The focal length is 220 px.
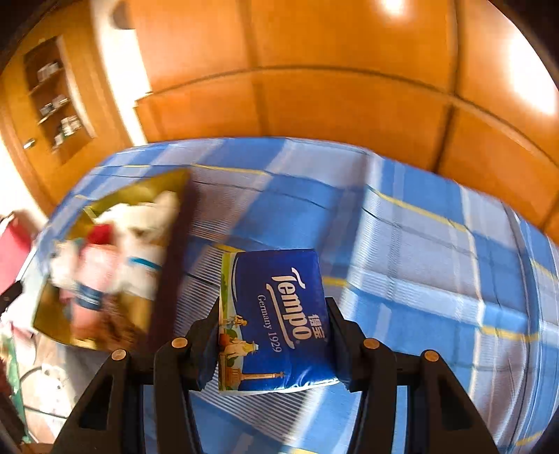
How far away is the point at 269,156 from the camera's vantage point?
1.218 ft

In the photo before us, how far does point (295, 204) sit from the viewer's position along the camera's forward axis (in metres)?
0.279

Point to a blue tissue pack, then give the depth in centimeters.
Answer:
(276, 321), 9.2 centimeters

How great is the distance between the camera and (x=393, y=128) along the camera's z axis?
31.1 cm

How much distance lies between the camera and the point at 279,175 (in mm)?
328

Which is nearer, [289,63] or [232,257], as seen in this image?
[232,257]

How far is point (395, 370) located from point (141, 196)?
0.399 m

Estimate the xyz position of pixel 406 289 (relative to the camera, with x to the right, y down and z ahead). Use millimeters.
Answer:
(135, 46, 188)

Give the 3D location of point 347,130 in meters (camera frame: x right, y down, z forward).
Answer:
(0.141, -0.222, 0.360)

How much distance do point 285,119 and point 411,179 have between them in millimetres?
277

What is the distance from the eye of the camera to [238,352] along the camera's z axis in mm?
84

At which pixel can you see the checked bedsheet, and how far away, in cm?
(419, 244), 22.0 cm

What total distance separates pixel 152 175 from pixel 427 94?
1.901 ft

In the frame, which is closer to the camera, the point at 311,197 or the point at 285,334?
the point at 285,334

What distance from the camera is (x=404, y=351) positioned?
150 mm

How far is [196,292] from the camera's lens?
0.213 m

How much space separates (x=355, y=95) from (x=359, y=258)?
0.980ft

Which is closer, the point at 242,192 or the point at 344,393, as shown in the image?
the point at 344,393

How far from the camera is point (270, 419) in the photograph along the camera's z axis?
13.0 cm
